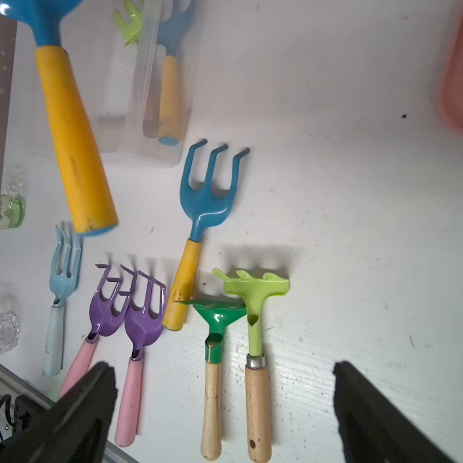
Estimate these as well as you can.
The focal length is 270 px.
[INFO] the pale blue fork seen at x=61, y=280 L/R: left
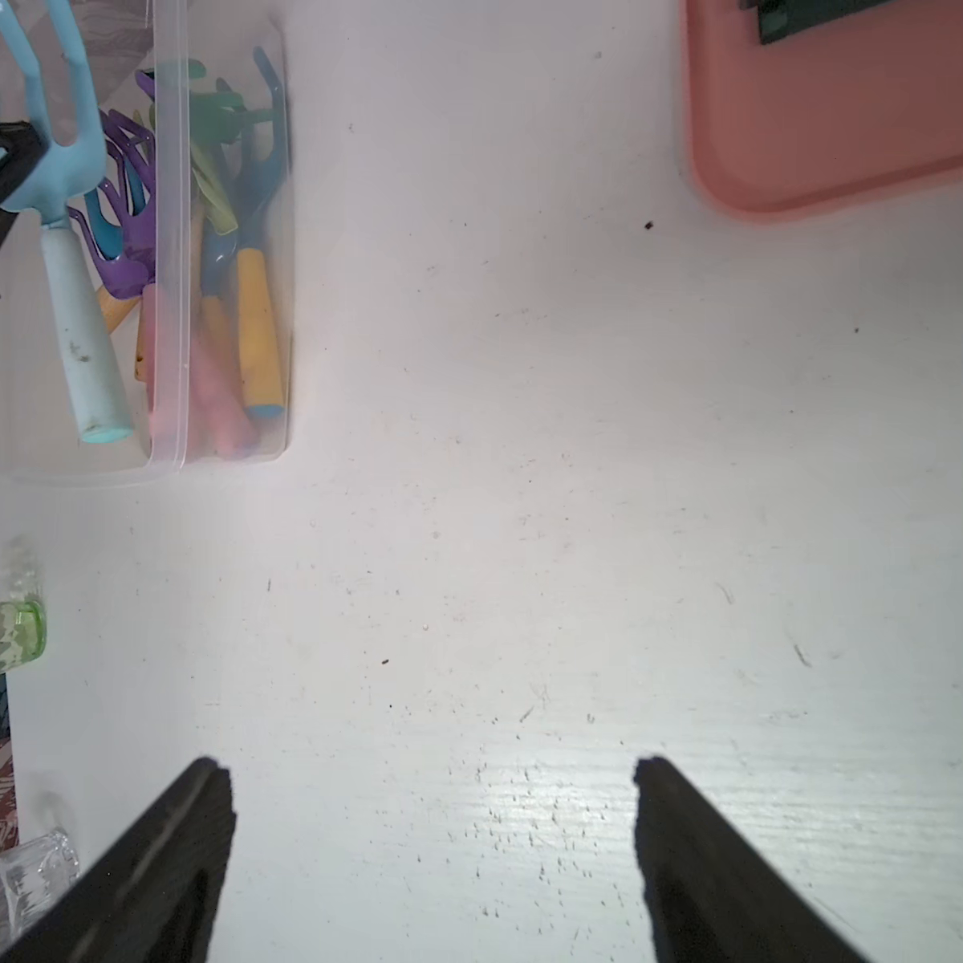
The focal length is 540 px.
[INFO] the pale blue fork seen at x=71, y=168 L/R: left
